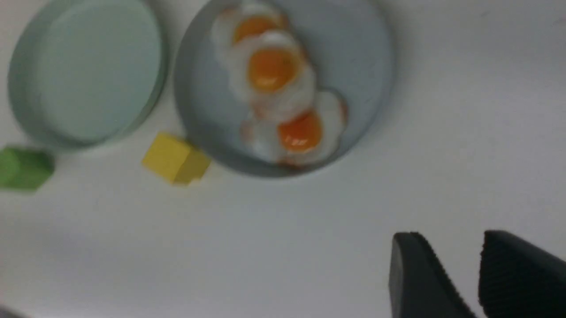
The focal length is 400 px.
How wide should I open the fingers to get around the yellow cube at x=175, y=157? 1.9 inches
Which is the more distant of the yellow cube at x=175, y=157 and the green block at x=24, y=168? the green block
